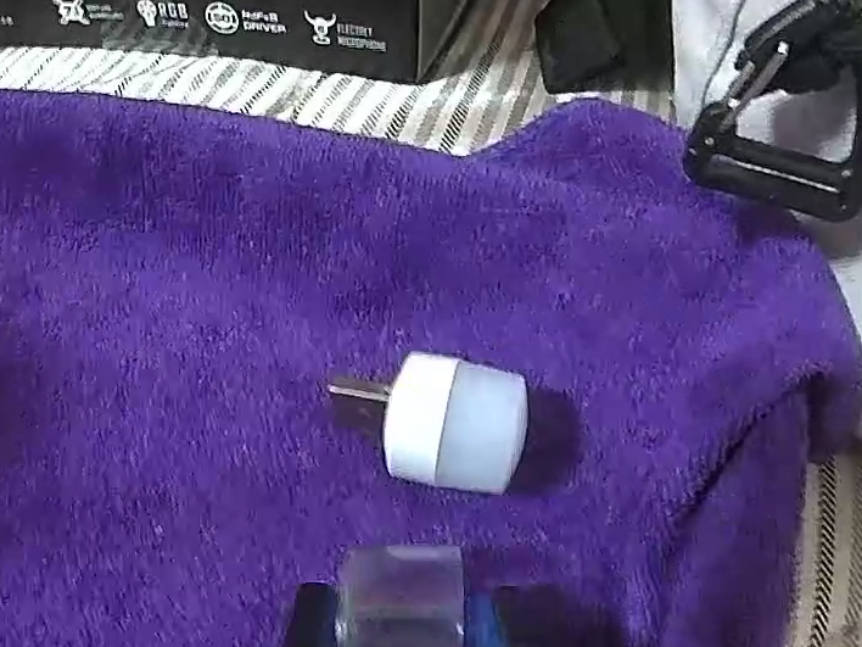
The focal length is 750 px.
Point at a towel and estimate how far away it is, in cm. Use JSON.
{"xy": [29, 505], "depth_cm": 13.7}
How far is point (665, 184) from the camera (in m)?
0.13
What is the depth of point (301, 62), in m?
0.22
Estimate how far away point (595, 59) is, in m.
0.21
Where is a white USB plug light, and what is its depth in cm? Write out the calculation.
Location: (455, 422)
Endpoints: (342, 405), (525, 435)
Size in the image = √((525 - 342)² + (435 - 405)²) = 185 px
Actual size ≈ 3.3 cm
Depth = focal length × actual size / size in the image = 750 × 3.3 / 185 = 13.4 cm
